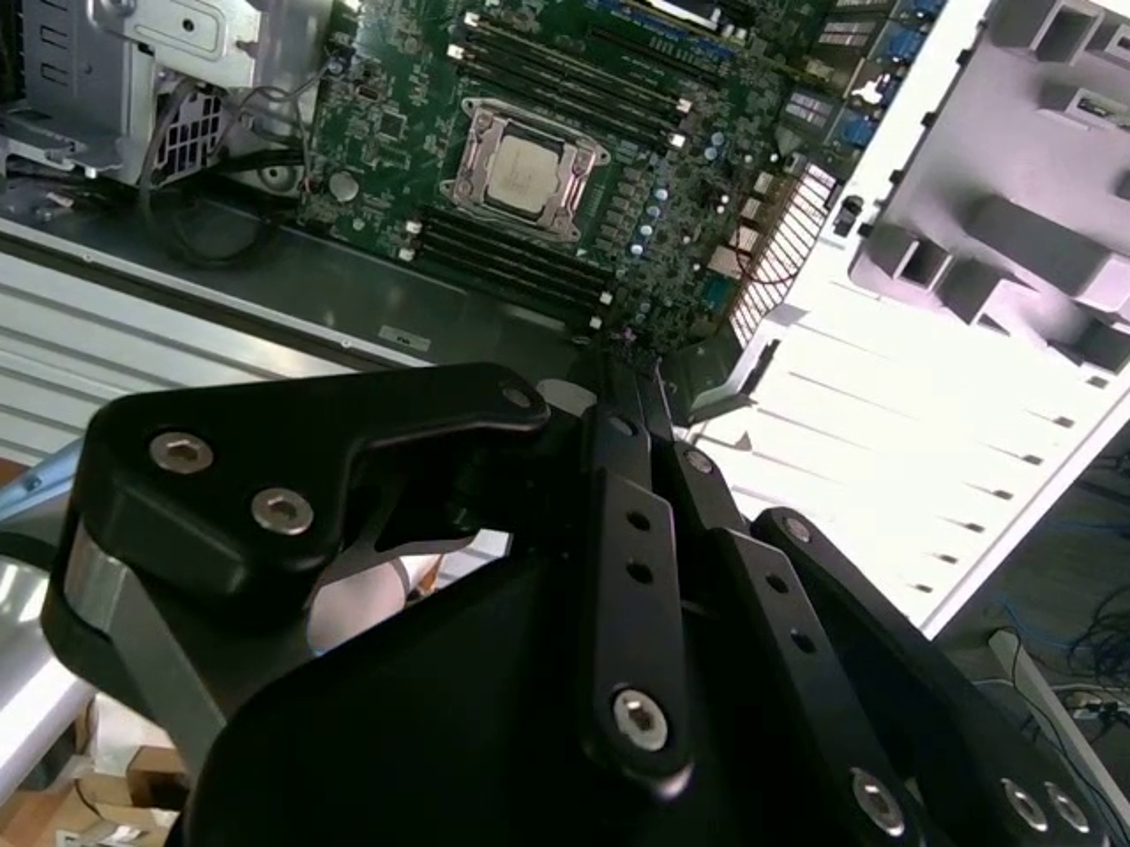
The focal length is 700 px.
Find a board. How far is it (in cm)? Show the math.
Location: (673, 101)
Edges: (329, 61), (751, 188)
Apparent span = sqrt((751 - 329)^2 + (188 - 61)^2) = 441 px
True span ≈ 28.6 cm
Depth = focal length * true span / apparent span = 700 * 28.6 / 441 = 45.4 cm
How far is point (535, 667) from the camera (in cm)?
7.5
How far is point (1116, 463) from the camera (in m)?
1.590
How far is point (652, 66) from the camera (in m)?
0.437
